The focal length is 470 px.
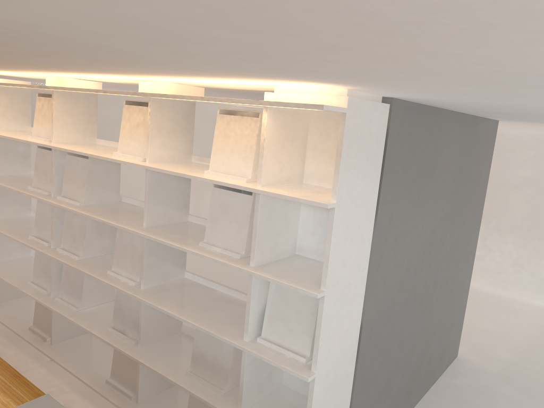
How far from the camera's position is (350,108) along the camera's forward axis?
5.31 ft

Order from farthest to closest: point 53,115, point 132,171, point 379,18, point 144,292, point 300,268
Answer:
point 132,171 → point 53,115 → point 144,292 → point 300,268 → point 379,18

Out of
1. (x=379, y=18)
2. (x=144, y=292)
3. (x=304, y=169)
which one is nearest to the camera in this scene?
(x=379, y=18)

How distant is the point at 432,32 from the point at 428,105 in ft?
5.71

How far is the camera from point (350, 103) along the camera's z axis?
161 cm

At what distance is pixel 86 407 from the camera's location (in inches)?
105

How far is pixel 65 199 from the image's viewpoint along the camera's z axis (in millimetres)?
2810

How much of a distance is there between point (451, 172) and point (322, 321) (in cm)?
139

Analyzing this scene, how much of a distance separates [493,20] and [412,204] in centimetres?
185

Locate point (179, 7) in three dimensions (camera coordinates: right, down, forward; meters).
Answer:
(-0.11, -0.23, 0.56)

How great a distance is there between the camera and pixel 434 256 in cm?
271

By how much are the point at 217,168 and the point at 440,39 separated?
60.5 inches

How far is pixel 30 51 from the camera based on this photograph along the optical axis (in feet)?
4.30

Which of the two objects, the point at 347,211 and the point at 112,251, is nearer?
the point at 347,211

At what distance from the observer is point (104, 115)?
5507 millimetres

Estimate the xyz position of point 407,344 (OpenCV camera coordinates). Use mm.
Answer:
(753, 779, 2612)

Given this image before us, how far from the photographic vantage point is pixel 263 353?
1896 mm

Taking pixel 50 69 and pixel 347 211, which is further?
pixel 50 69

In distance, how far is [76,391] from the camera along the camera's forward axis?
2807 mm

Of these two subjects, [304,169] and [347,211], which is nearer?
[347,211]

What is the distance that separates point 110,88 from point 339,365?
3.58m

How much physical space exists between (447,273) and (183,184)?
1.75 metres

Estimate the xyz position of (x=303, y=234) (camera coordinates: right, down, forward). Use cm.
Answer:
(14, 14, 213)
